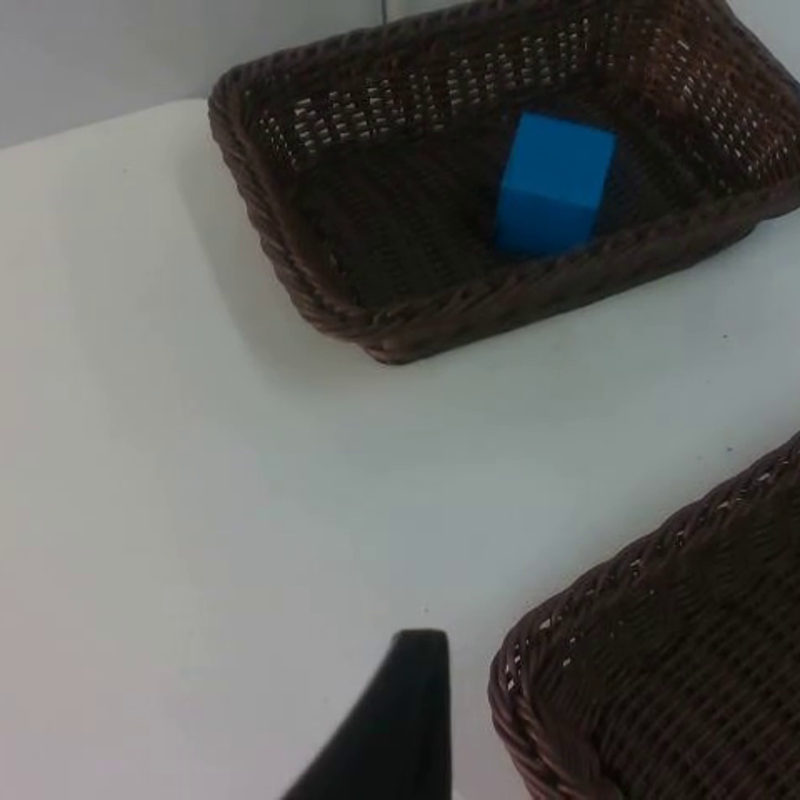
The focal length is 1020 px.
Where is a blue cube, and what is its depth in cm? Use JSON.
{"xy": [560, 159], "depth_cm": 51.2}
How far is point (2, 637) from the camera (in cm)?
44.2
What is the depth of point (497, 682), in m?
0.377
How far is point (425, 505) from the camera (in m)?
0.483
